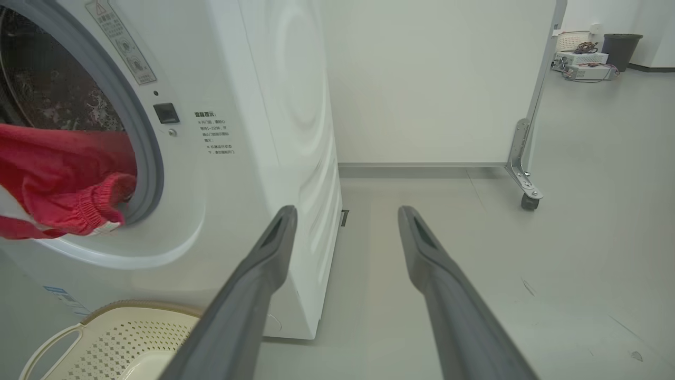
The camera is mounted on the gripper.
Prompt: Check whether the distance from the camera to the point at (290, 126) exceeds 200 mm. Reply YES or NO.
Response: YES

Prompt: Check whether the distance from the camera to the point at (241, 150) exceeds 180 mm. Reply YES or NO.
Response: YES

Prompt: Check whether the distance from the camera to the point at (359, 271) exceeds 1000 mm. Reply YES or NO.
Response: NO

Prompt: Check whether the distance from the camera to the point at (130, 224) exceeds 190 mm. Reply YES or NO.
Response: YES

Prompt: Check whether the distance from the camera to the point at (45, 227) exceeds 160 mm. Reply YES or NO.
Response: YES

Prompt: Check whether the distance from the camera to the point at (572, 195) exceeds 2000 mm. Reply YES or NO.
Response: NO

